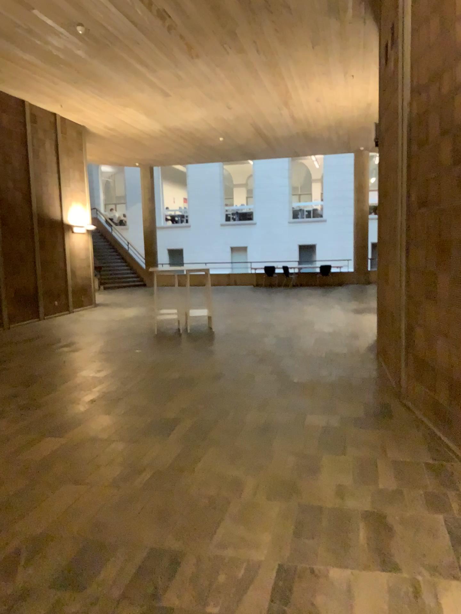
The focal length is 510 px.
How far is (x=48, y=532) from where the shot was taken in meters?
2.88

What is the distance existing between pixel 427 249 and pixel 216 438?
2318 mm

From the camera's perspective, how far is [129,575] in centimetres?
246

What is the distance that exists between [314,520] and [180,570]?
0.83 m

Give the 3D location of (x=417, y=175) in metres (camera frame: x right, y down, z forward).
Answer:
(1.54, -1.08, 4.24)

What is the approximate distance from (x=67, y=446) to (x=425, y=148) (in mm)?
3703

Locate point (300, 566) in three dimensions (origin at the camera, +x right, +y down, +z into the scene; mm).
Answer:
(335, 1274, 2508)

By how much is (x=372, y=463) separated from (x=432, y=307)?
53.4 inches

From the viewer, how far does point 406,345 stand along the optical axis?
15.7 feet

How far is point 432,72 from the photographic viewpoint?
153 inches

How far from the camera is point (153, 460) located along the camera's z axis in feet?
12.4

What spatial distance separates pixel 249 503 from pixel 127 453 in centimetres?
121

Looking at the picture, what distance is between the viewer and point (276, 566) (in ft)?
8.25

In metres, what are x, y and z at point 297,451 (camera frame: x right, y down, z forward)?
(0.50, 1.10, 3.89)

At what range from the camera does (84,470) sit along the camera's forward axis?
3652mm

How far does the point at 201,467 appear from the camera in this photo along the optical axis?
3625 millimetres

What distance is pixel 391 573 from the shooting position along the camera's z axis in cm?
243
